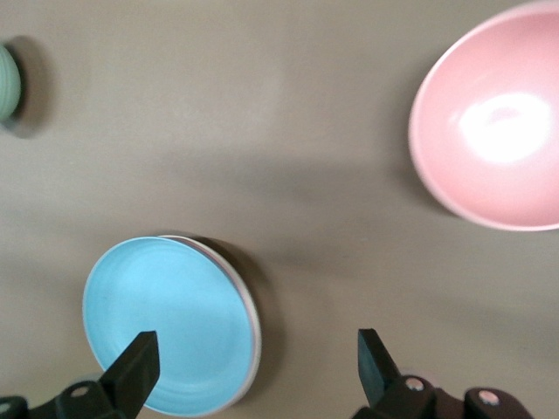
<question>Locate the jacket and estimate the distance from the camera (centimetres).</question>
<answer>I can't find the jacket in this picture.</answer>
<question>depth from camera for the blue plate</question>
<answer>approximately 37.6 centimeters</answer>
